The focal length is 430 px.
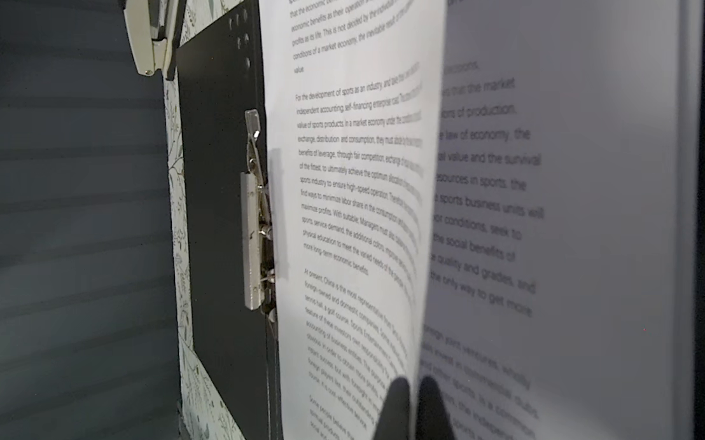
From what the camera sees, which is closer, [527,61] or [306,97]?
[527,61]

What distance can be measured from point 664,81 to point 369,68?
4.39 inches

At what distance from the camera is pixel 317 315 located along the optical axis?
23.1 centimetres

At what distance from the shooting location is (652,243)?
0.274ft

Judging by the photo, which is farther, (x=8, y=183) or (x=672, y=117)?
(x=8, y=183)

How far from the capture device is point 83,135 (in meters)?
0.577

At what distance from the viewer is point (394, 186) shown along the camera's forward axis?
6.36 inches

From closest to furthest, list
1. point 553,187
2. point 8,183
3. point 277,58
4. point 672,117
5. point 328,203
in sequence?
point 672,117, point 553,187, point 328,203, point 277,58, point 8,183

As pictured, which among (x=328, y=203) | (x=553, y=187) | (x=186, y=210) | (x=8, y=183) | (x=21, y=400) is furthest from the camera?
(x=21, y=400)

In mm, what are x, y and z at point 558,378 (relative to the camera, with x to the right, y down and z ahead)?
(53, 38, 109)

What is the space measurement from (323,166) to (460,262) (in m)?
0.096

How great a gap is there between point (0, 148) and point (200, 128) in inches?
11.22

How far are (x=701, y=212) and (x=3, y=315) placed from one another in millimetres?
682

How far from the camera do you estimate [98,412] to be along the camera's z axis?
63.5 cm

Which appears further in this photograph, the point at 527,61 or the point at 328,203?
the point at 328,203

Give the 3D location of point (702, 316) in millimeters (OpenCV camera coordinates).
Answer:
(71, 19, 80)

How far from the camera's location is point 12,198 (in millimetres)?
556

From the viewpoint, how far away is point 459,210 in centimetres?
13.2

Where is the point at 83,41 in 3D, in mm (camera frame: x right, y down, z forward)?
(-327, -211, 560)

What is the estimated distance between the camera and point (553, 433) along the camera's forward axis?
0.371ft

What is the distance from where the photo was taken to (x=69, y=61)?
0.557 m

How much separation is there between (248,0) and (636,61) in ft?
0.834

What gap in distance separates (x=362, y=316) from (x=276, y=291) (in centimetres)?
9.1
